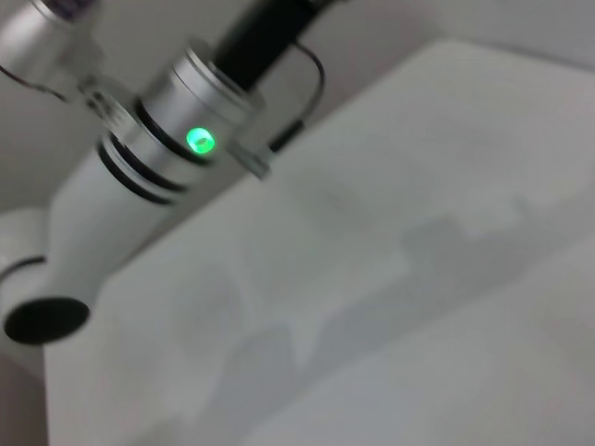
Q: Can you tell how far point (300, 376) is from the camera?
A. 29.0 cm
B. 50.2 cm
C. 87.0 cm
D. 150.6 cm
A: B
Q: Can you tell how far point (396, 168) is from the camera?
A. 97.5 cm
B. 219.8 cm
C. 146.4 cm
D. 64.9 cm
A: D
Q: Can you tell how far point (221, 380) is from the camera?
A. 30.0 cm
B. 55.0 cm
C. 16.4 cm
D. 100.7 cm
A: B
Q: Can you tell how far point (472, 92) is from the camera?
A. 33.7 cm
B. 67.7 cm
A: B
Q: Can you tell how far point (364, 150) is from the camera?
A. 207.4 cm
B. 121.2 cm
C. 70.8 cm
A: C
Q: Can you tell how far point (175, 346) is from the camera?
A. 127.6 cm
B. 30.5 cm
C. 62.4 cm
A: C
